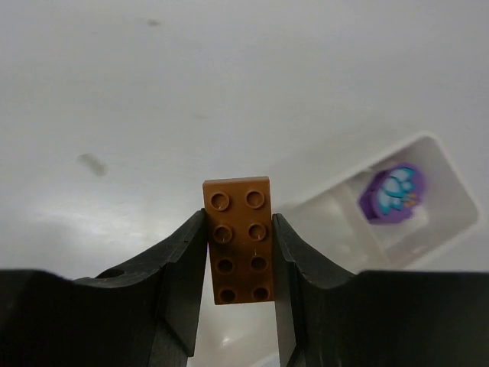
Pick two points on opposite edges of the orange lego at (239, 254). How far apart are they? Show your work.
True span ≈ 5.8 cm
Endpoints: (235, 179), (243, 302)
Span in the image = √((243 − 235)² + (302 − 179)²) = 123 px
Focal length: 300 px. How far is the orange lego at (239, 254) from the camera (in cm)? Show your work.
Distance from the camera = focal length × true span / span in the image = 300 × 5.8 / 123 = 14.1 cm
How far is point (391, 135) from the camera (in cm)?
32.9
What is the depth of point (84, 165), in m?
0.29
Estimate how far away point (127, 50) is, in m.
0.32
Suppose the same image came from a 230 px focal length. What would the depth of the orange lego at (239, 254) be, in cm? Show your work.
Distance from the camera = focal length × true span / span in the image = 230 × 5.8 / 123 = 10.8 cm
